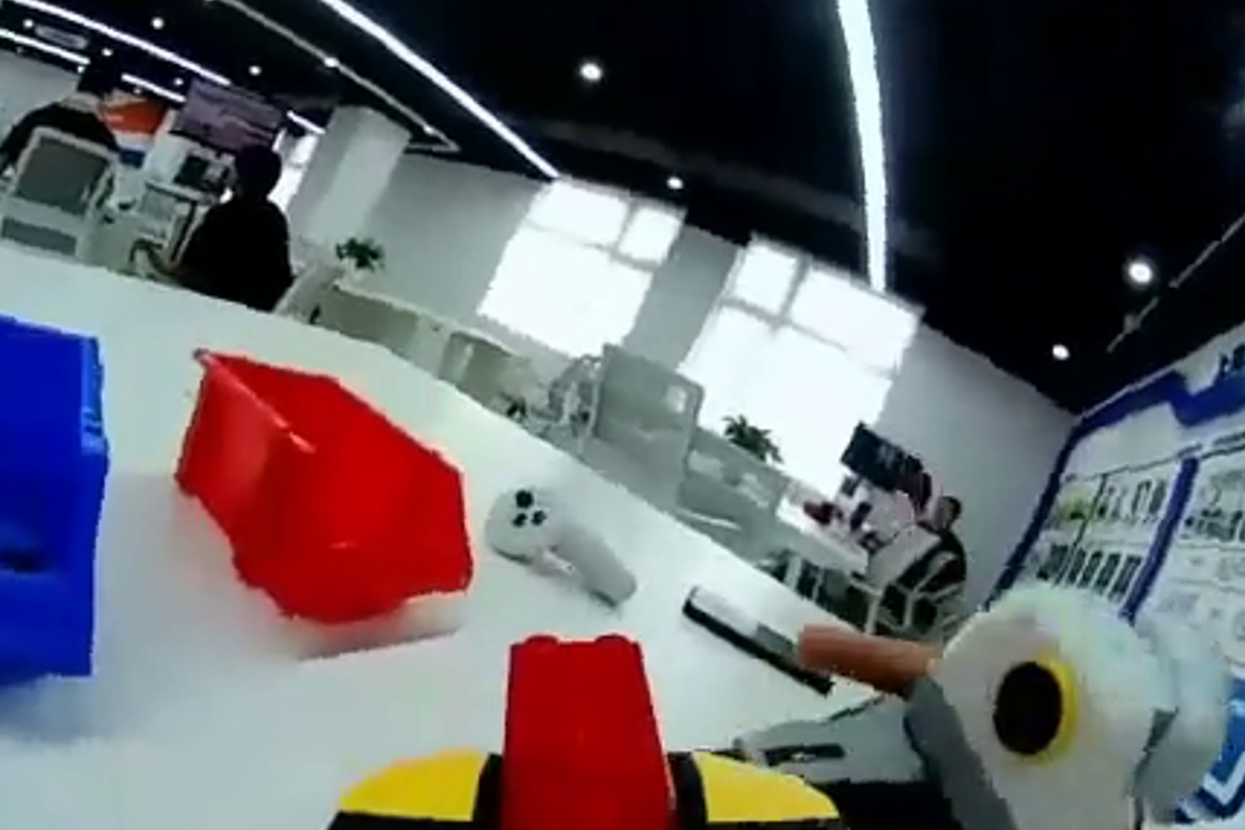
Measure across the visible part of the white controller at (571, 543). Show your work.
True size ~ 11.5 cm
Opposite edges: (492, 508), (624, 567)
Size in the image = sqrt((624 - 492)**2 + (567 - 508)**2) = 145 px
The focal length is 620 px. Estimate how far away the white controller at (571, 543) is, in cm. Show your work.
Depth = focal length * true size / size in the image = 620 * 11.5 / 145 = 49.2 cm
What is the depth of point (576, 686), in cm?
12.3
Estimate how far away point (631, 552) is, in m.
0.668
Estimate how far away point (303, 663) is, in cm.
23.6
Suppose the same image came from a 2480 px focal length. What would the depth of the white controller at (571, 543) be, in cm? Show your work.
Depth = focal length * true size / size in the image = 2480 * 11.5 / 145 = 196.7 cm
